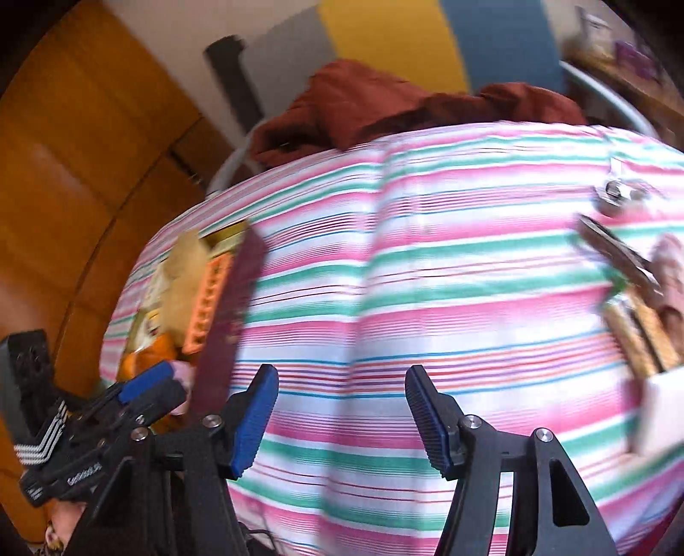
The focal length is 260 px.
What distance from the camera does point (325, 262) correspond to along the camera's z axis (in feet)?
0.911

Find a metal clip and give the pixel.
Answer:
[616, 193]

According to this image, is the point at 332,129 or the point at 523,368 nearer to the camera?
the point at 523,368

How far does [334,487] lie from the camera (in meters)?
0.164

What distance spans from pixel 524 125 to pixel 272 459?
52.8 cm

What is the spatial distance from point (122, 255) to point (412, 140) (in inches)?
40.24

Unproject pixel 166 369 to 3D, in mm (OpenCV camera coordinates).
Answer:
(-145, 59, 181)

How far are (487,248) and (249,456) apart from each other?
232 millimetres

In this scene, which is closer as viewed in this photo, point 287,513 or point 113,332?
point 287,513

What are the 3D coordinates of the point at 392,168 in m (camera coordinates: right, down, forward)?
(0.071, -0.171, 0.310)

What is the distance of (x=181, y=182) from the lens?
968mm

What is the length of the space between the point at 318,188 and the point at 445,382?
0.992 ft

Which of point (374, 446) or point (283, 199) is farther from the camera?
point (283, 199)

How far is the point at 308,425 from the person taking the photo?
0.658 ft

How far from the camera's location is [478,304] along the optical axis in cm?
18.7

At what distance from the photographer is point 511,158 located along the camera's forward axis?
0.239 meters

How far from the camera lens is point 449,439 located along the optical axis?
6.7 centimetres

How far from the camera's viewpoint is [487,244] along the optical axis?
0.207m
